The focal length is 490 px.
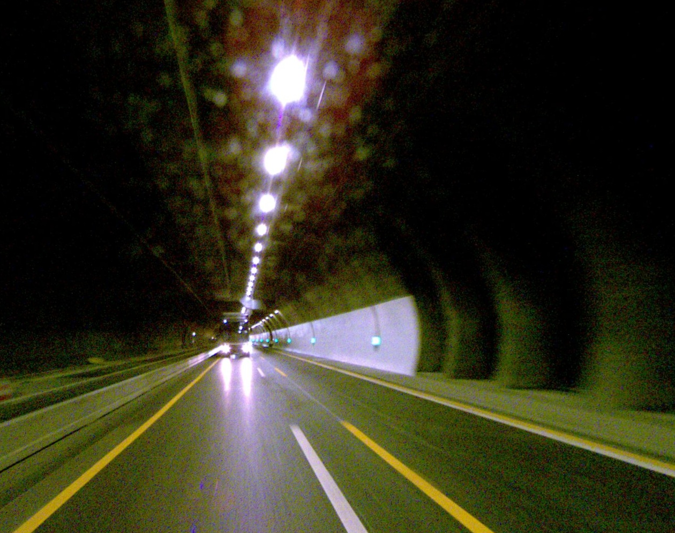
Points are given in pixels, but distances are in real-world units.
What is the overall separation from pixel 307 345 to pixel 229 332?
8.66 m

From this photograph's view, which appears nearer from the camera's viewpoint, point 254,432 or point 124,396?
point 254,432

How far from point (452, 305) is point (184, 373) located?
13.1 m

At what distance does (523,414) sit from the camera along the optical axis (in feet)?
32.7

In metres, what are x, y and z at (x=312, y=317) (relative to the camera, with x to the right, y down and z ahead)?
(-2.47, 4.46, 43.24)

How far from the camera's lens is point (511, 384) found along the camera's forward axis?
12441 mm

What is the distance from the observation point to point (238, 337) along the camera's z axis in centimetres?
4258

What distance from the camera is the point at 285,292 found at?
45.9 meters

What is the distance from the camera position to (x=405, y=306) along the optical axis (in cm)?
1968

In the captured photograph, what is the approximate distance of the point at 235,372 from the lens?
2296cm

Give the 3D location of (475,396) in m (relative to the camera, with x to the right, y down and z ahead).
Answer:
(3.35, 3.29, 12.83)

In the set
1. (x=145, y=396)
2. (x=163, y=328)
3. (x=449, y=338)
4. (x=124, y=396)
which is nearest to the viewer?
(x=124, y=396)

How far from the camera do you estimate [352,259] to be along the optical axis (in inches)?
880

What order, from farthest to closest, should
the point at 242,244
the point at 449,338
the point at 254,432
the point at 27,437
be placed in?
the point at 242,244, the point at 449,338, the point at 254,432, the point at 27,437

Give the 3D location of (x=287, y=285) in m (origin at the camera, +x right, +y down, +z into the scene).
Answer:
(-4.46, 1.50, 41.42)

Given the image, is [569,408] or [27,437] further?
[569,408]

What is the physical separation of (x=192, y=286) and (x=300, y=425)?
46.2 m

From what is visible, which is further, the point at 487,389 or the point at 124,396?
the point at 487,389

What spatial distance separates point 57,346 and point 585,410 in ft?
80.8

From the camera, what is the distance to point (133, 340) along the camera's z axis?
42.7 meters

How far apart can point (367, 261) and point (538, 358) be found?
9.44 metres

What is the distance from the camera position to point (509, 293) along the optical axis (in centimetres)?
1273

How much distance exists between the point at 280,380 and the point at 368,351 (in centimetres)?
791
